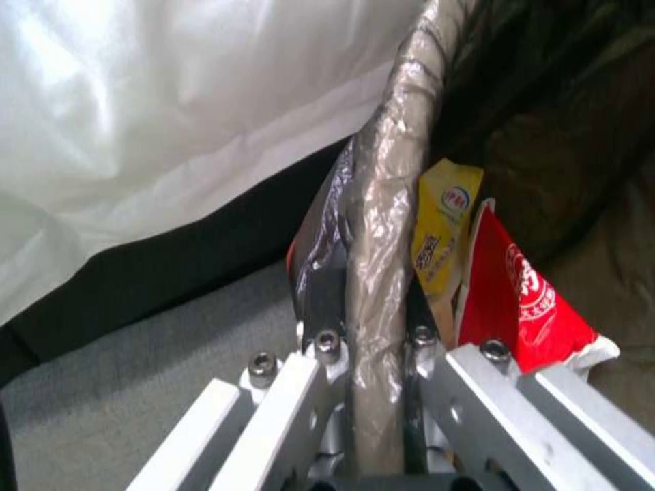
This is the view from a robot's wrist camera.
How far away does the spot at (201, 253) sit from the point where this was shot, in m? 0.292 meters
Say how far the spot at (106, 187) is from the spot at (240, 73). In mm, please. 82 millimeters
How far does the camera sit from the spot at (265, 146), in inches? 8.3 inches
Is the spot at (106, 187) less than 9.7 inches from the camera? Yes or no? Yes
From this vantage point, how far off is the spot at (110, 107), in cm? 14.0 centimeters
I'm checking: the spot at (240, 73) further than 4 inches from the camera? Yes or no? Yes
